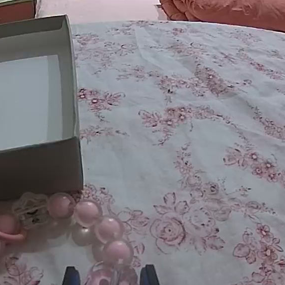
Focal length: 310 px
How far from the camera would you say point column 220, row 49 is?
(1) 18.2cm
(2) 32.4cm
(2) 32.4cm
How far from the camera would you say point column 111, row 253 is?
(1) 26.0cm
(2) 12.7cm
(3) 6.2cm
(2) 12.7cm
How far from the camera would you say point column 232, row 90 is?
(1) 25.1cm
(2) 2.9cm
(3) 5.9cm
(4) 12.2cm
(1) 25.1cm
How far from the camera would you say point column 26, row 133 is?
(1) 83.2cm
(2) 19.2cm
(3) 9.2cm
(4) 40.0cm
(2) 19.2cm
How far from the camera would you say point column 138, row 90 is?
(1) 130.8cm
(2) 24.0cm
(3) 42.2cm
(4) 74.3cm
(2) 24.0cm
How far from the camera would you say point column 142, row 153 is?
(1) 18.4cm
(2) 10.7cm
(1) 18.4cm
